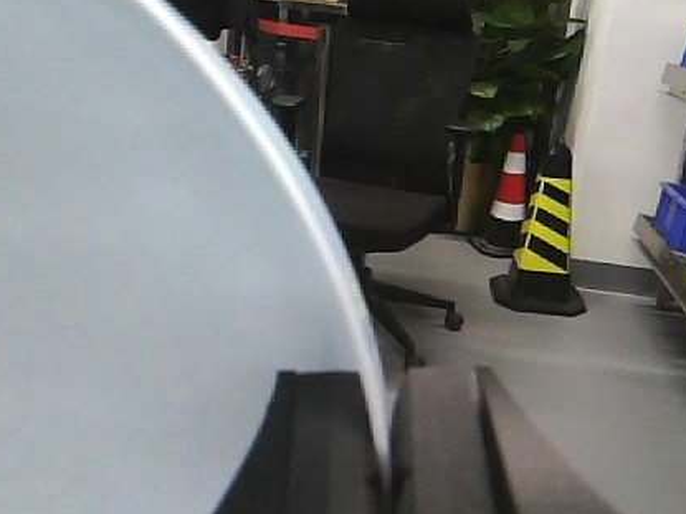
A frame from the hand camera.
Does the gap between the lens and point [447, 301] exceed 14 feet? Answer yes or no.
no
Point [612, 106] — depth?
9.7 feet
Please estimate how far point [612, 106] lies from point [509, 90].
1.6 feet
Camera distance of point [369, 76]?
8.5 feet
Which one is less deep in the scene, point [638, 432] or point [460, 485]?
point [460, 485]
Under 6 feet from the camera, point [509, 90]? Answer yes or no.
no
